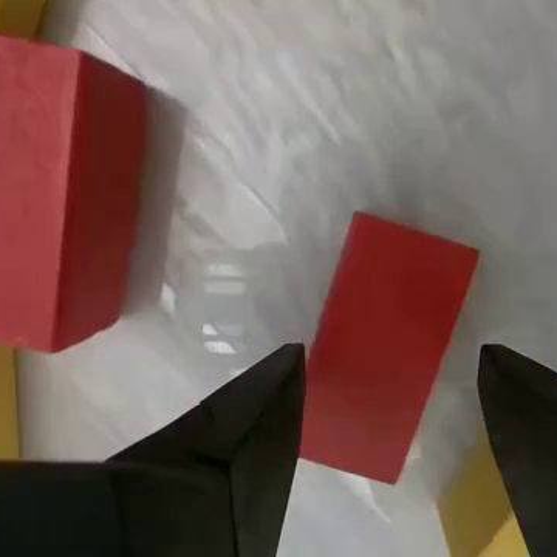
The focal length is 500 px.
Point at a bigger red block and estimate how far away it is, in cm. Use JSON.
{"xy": [28, 184], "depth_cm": 9.6}
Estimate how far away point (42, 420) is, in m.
0.135
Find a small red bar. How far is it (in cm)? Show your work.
Pixel: (386, 344)
Edges: (340, 469), (417, 231)
Size in the image = sqrt((417 - 340)^2 + (469 - 231)^2) = 250 px
True size: about 5.8 cm
Depth = focal length * true size / size in the image = 500 * 5.8 / 250 = 11.6 cm
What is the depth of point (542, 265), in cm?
12.3
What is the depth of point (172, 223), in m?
0.125
